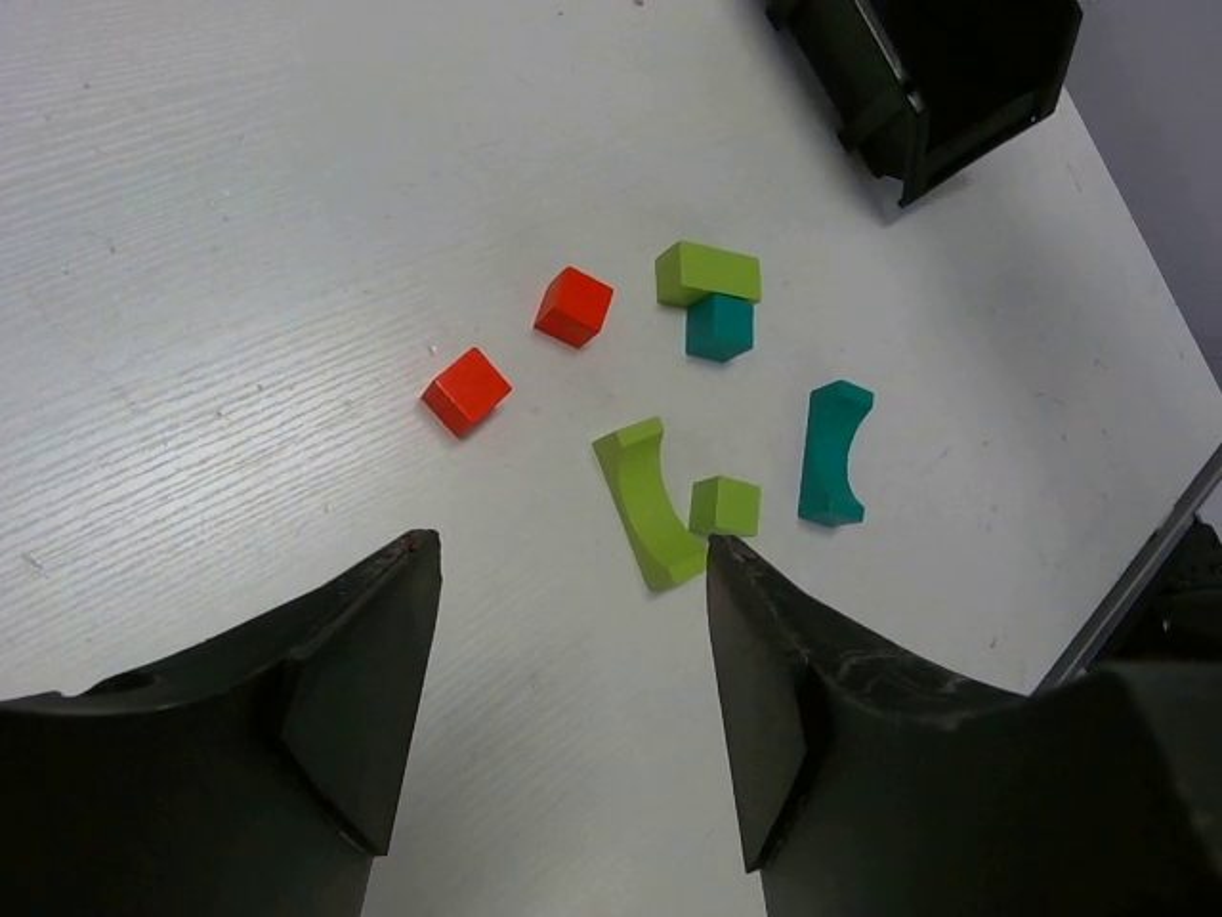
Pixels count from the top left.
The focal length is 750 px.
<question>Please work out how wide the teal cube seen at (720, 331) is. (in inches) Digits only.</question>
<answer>1.3</answer>
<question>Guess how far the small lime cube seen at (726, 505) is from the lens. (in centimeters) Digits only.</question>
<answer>36.0</answer>
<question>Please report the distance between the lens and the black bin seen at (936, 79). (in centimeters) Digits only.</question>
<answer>47.0</answer>
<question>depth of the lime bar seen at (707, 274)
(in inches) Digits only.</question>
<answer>15.0</answer>
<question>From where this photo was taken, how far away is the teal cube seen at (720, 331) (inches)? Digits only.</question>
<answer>14.8</answer>
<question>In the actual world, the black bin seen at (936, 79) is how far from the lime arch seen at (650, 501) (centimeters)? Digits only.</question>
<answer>34.3</answer>
